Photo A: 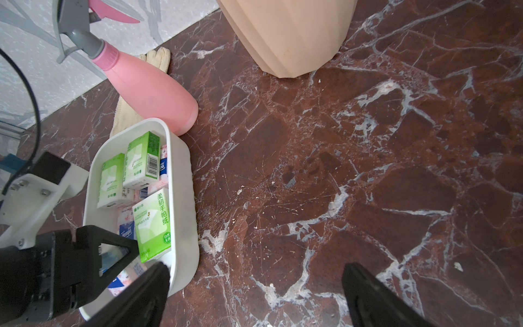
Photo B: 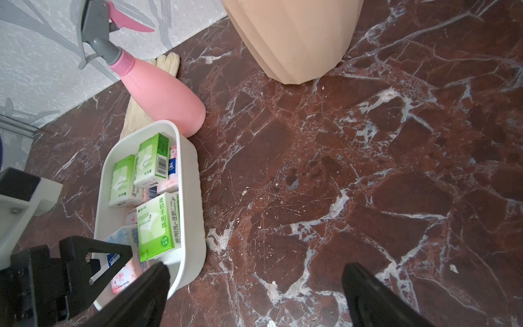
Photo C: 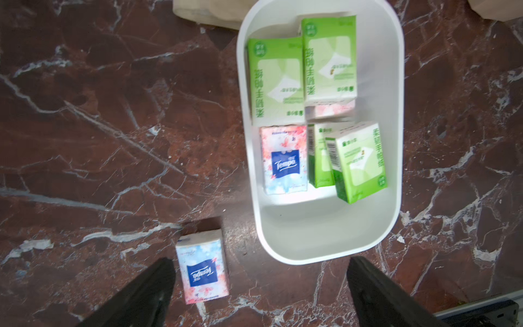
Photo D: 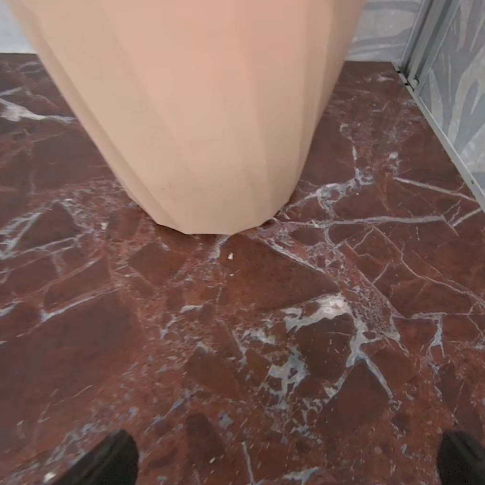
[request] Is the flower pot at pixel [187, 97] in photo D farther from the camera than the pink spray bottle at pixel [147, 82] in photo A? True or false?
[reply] false
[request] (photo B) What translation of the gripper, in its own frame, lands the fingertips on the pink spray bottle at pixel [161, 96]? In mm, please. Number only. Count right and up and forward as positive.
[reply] -149, 49, 237
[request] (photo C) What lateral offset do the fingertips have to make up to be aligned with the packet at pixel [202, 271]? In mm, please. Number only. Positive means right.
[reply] -68
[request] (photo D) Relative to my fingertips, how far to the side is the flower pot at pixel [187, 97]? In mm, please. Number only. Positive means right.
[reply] -47
